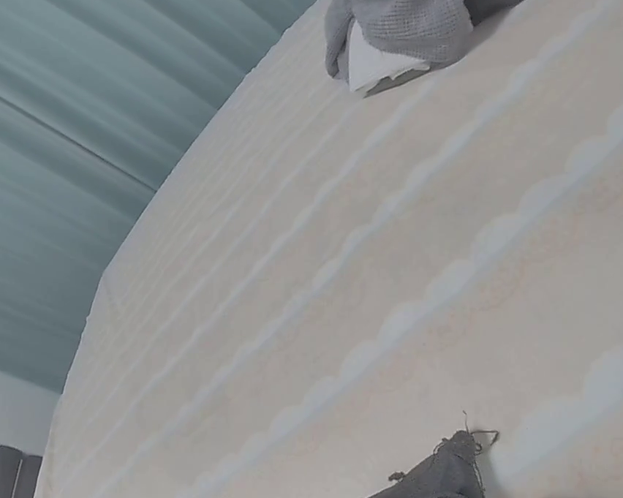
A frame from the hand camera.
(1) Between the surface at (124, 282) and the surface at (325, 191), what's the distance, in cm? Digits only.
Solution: 74.0
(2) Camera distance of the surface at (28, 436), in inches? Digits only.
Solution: 68.7
